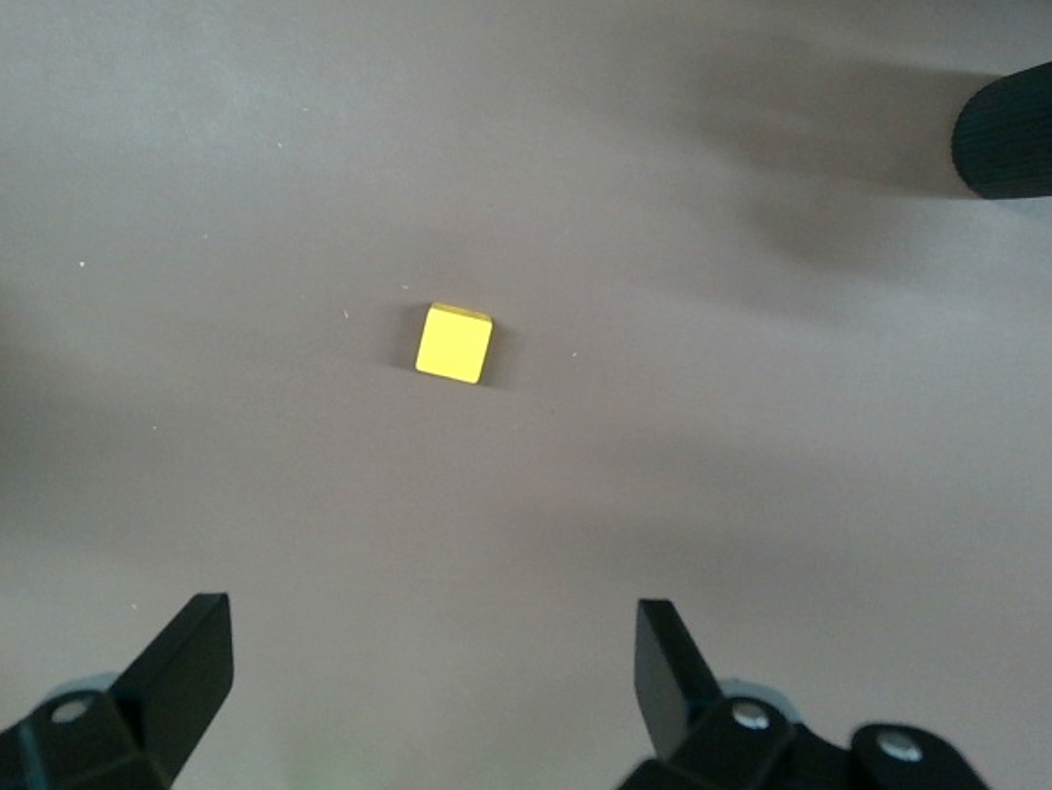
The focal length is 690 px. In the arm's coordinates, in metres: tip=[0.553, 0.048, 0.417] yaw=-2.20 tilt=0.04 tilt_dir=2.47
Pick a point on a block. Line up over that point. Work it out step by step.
Block: pixel (452, 341)
Where the gripper would land: (467, 368)
Error right in the picture ~ -0.012 m
Error up in the picture ~ 0.021 m
Picture right, in the arm's axes = (cos(yaw), sin(yaw)) = (cos(-2.20), sin(-2.20)) = (-0.589, -0.808)
Picture up, in the arm's axes = (-sin(yaw), cos(yaw)) = (0.808, -0.589)
Move = error right * picture right + error up * picture up = -0.012 * (-0.589, -0.808) + 0.021 * (0.808, -0.589) = (0.024, -0.003) m
New position = tip + move = (0.553, 0.048) + (0.024, -0.003) = (0.577, 0.045) m
Distance to move = sqrt(0.024**2 + (-0.003)**2) = 0.024 m
Already lined up (within 0.02 m)? 0.024 >= 0.02, so no
